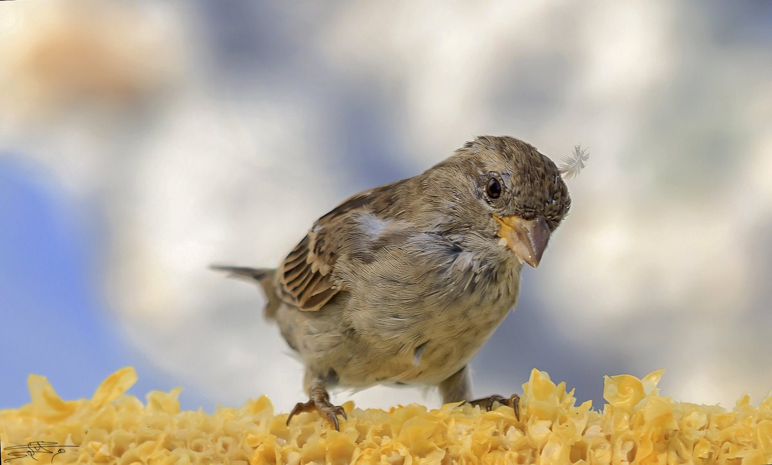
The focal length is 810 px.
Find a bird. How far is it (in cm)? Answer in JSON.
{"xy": [415, 272], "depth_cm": 20.0}
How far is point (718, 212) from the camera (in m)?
0.23
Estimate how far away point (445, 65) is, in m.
0.22
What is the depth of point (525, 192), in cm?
18.9
